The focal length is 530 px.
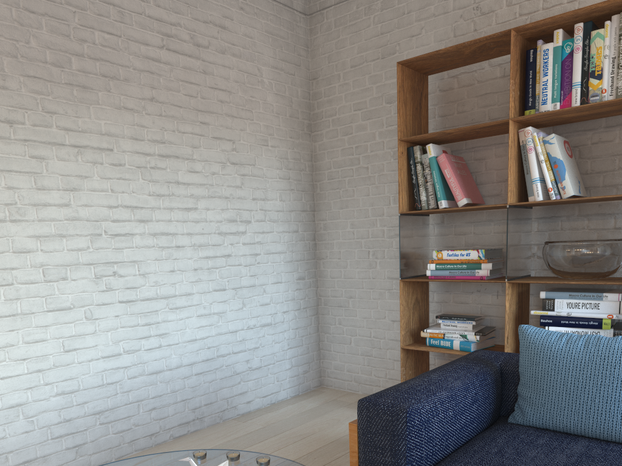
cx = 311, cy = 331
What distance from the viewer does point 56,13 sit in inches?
102

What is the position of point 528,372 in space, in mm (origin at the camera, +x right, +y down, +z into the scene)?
(860, 164, 2098)

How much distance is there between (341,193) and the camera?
395 cm

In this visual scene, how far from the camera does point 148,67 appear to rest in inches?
117

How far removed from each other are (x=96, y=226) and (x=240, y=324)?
117cm

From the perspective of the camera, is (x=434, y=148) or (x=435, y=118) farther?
(x=435, y=118)

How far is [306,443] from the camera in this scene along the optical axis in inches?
123

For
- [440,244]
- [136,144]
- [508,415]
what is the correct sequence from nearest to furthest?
[508,415] < [136,144] < [440,244]

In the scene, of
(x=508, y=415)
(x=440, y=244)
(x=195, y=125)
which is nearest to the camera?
(x=508, y=415)

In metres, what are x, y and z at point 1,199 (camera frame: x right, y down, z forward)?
(-1.44, -0.61, 2.46)

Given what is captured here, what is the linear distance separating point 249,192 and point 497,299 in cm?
178

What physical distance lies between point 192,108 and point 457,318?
2.04 m

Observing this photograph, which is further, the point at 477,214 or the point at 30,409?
the point at 477,214

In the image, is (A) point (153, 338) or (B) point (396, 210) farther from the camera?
(B) point (396, 210)

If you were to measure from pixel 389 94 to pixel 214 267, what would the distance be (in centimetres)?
166

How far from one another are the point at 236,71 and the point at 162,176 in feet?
3.08

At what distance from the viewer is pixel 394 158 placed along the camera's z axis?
3617 mm

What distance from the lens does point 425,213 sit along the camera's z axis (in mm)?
3277

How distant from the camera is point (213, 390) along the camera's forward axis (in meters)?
3.50

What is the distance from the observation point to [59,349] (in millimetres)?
2715

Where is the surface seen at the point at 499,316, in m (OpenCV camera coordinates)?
(1.18, -0.09, 3.30)

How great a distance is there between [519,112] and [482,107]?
470 mm

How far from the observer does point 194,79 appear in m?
3.20
